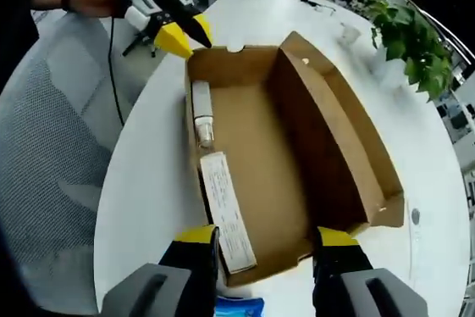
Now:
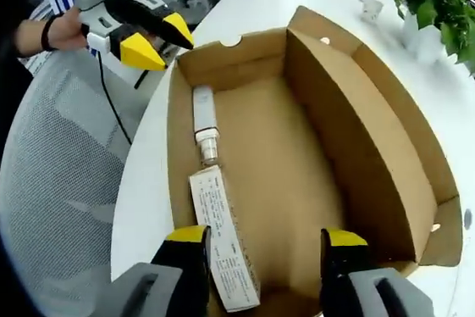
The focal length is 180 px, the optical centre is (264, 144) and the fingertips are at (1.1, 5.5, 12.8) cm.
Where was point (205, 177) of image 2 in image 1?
[213, 160]
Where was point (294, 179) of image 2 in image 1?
[272, 167]
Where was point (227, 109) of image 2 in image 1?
[219, 104]
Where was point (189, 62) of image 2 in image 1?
[195, 58]
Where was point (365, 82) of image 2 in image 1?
[331, 98]
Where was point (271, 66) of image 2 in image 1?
[259, 74]
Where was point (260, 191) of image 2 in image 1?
[245, 175]
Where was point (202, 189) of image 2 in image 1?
[211, 169]
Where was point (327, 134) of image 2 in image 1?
[299, 135]
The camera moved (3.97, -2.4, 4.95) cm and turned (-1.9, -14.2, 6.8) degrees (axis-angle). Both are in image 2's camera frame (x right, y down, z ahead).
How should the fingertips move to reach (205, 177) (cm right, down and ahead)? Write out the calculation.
In image 1: (213, 160)
Lens distortion: small
Corrected for the turn = (213, 160) rotated by (1.9, 14.2, -6.8) degrees = (261, 157)
Disparity in x = 261 - 205 = 56 px
Pixels from centre = 261 - 264 = -3 px
Depth = (focal length × move right - pixels from centre × move ahead) / disparity = (180 × 3.97 - (-3) × 4.95) / 56 = (714.6 - (-14.85)) / 56 = 729.45 / 56 = 13.0 cm
Right of the camera ≈ -4.5 cm
Down from the camera ≈ 2.5 cm
From the fingertips = (right, down, depth) - fingertips = (-4.5, 2.5, 13.0) - (1.1, 5.5, 12.8) = (-5.6, -3.0, 0.2) cm
Between the fingers? no
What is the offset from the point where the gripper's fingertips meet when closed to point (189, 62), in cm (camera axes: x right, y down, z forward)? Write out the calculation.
In image 1: (195, 58)
Lens distortion: large, but it mostly cancels out here
Corrected for the turn = (195, 58) rotated by (1.9, 14.2, -6.8) degrees = (233, 62)
Disparity in x = 233 - 189 = 44 px
Pixels from centre = 233 - 264 = -31 px
Depth = (focal length × move right - pixels from centre × move ahead) / disparity = (180 × 3.97 - (-31) × 4.95) / 44 = (714.6 - (-153.45)) / 44 = 868.05 / 44 = 19.7 cm
Right of the camera ≈ -9.6 cm
Down from the camera ≈ -10.5 cm
From the fingertips = (right, down, depth) - fingertips = (-9.6, -10.5, 19.7) - (1.1, 5.5, 12.8) = (-10.7, -16.0, 6.9) cm
Between the fingers? no
